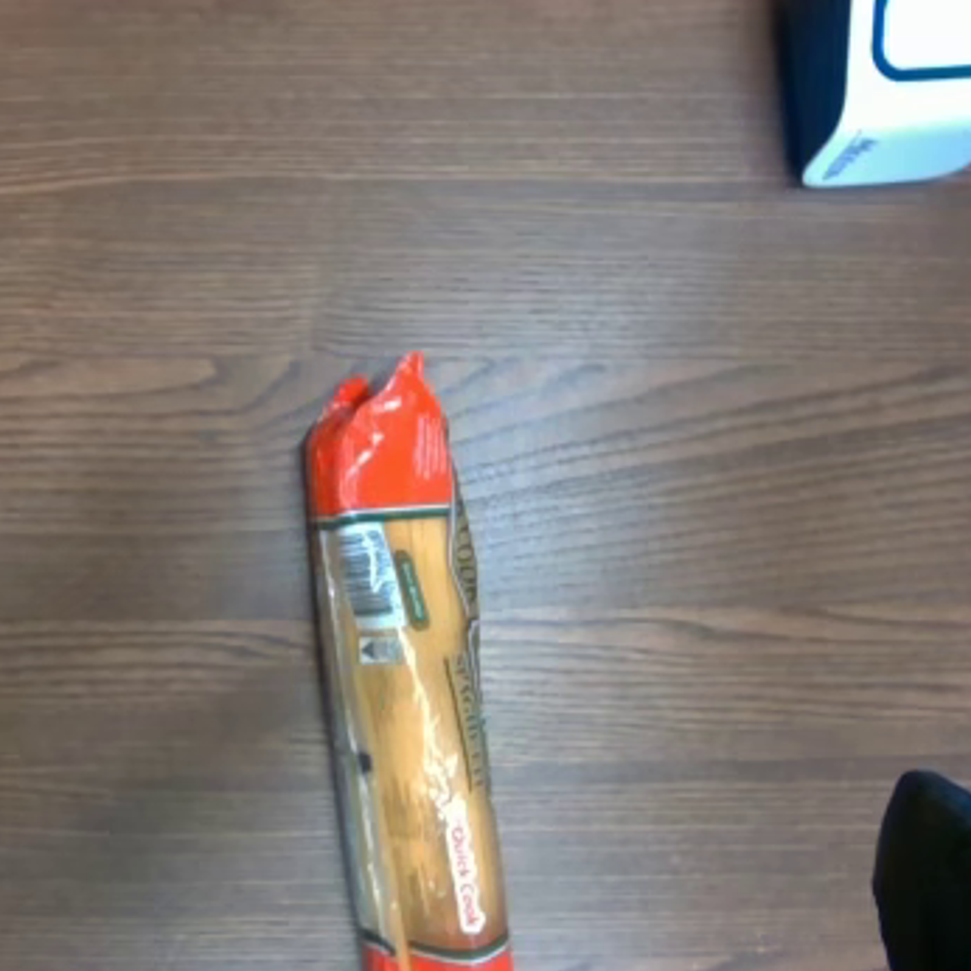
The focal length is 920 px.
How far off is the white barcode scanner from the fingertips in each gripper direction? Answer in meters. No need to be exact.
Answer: Go 0.23 meters to the right, 0.07 meters up and 0.37 meters forward.
